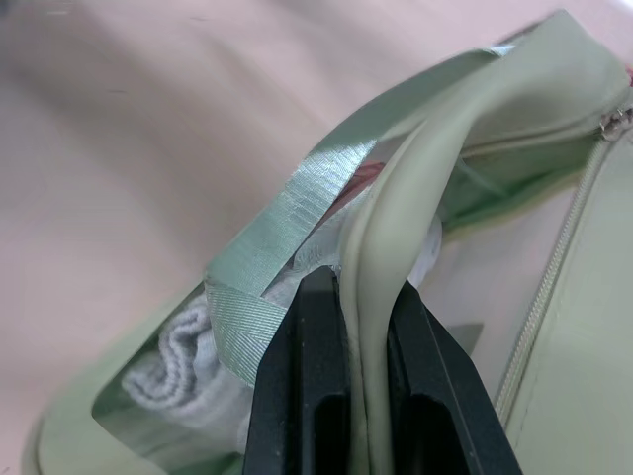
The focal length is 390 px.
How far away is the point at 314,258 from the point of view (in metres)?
0.121

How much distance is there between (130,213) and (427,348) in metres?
0.189

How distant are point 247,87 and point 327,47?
0.295 ft

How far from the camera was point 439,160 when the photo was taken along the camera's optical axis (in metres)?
0.079

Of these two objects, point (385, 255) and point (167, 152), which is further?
point (167, 152)

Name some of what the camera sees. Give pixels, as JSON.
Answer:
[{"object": "webbing strap", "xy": [286, 227]}]

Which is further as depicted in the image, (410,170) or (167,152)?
(167,152)

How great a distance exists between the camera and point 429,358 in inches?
2.43

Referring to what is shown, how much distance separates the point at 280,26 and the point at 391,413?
0.320m

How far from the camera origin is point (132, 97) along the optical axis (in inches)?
9.41

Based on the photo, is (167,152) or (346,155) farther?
(167,152)

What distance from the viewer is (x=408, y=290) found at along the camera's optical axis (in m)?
0.073

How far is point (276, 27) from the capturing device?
0.309m

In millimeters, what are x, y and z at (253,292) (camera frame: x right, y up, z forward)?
(-16, -15, 110)

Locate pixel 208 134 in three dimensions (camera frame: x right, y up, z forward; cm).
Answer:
(-6.5, 6.6, 24.7)

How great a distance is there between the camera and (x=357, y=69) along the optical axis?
1.045 ft

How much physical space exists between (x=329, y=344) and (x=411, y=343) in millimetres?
14

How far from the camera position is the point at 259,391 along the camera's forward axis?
60mm
